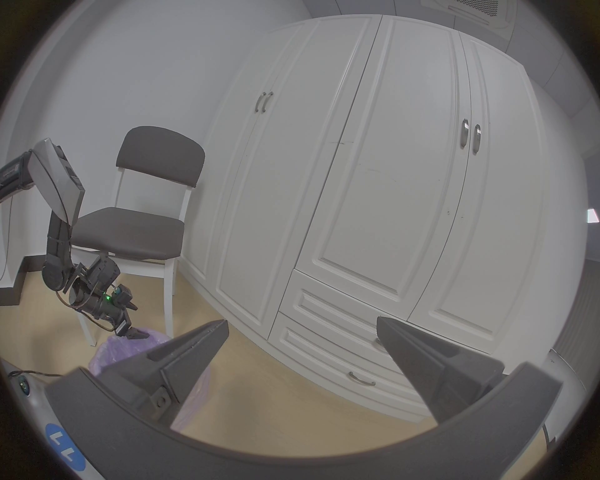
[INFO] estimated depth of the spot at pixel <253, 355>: 60 centimeters
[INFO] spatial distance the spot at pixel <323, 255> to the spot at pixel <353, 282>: 12 centimeters
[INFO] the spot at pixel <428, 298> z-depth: 38 centimeters
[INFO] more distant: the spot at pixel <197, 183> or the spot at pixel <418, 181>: The spot at pixel <197, 183>
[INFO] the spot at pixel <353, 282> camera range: 47 centimeters
